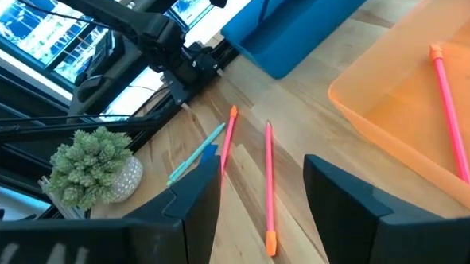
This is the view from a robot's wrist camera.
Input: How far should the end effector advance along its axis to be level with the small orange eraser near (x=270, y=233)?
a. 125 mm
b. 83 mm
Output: a. 125 mm
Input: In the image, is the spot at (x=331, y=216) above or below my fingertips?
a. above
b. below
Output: b. below
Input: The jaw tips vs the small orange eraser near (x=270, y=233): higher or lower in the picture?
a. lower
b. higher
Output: b. higher
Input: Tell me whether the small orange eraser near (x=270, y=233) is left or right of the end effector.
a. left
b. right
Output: b. right
